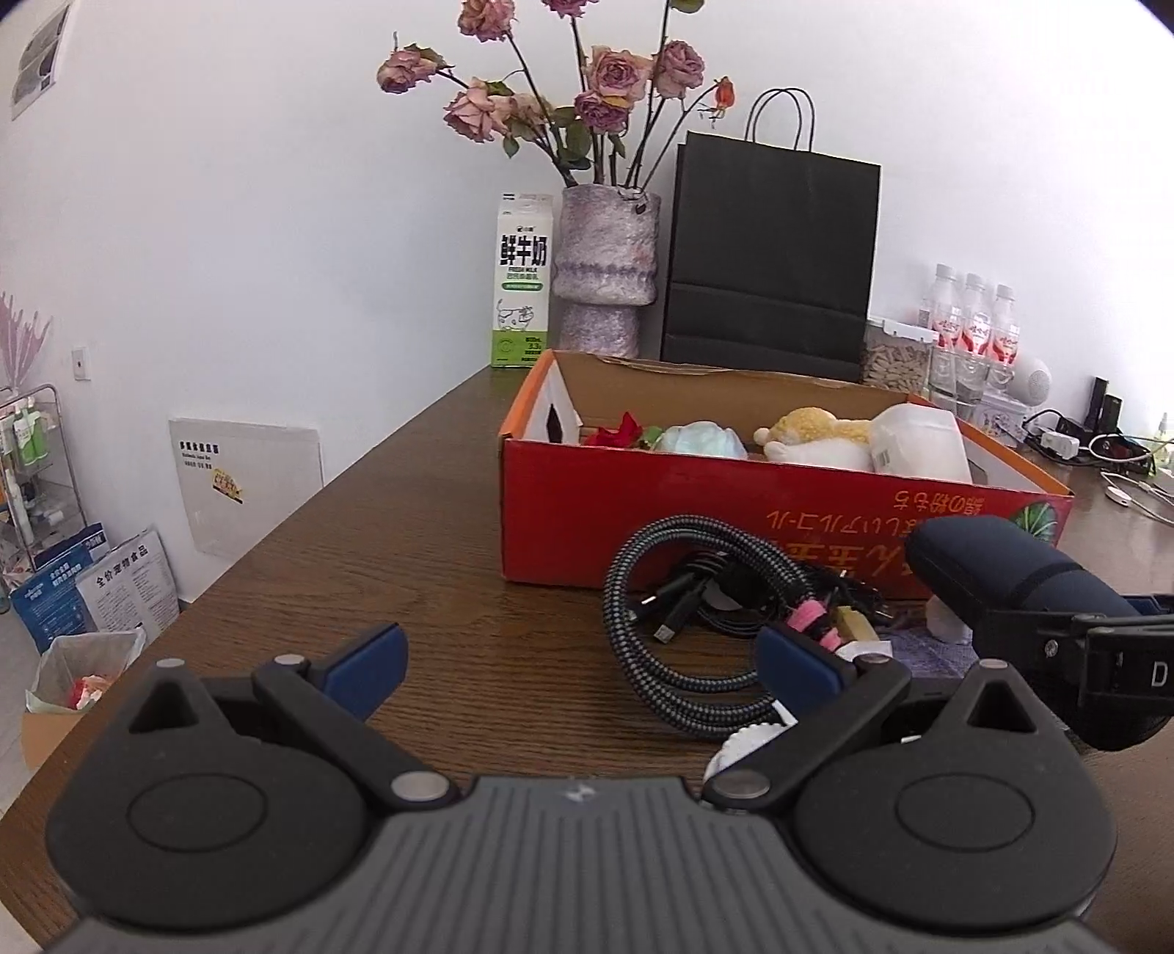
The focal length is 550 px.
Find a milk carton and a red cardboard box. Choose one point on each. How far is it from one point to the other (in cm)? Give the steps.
Milk carton: at (523, 216), depth ≈ 62.7 cm
Red cardboard box: at (572, 501), depth ≈ 23.2 cm
Gap in the image plane ≈ 35.6 cm
Depth gap = 62.7 - 23.2 = 39.5 cm
Straight-line distance = sqrt(gap in the image plane^2 + depth gap^2) = sqrt(35.6^2 + 39.5^2) = 53.2 cm
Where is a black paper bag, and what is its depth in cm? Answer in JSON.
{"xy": [772, 230], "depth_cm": 58.2}
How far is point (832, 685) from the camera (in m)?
0.096
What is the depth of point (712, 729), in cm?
17.1
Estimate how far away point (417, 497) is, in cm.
33.7
